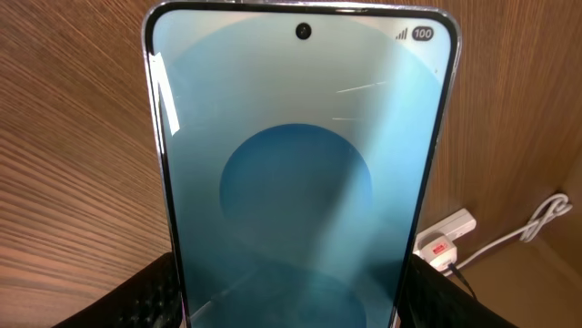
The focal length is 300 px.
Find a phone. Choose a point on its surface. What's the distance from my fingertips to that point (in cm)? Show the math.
Where the fingertips would meet: at (288, 269), depth ≈ 9.5 cm
Phone: at (300, 87), depth ≈ 6.9 cm
Ahead = object depth - fingertip depth = 6.9 - 9.5 = -2.6 cm
Right of the fingertips ≈ 0.3 cm
Down from the fingertips ≈ -5.2 cm
Straight-line distance = √(ahead² + right² + down²) = √((-2.6)² + 0.3² + (-5.2)²) = 5.8 cm
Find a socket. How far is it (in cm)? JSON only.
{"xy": [459, 223], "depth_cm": 47.7}
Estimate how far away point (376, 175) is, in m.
0.076
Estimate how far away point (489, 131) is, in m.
0.350
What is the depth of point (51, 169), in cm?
19.3
